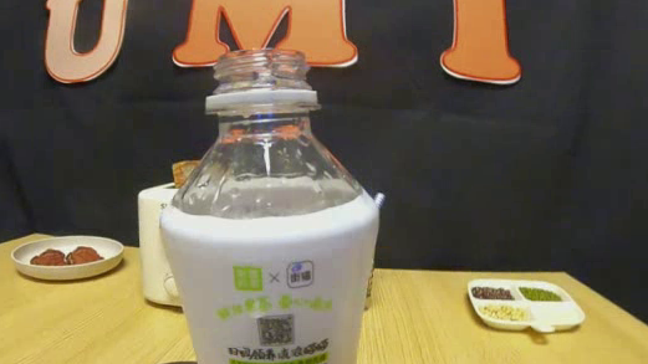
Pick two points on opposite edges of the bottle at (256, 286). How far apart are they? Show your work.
True size ≈ 4.8 cm
Opposite edges: (174, 277), (363, 298)
Size in pixels = √((363 - 174)² + (298 - 277)²) = 190 px
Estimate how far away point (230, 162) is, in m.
0.098
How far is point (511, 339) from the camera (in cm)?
37.4
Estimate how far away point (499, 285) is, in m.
0.504
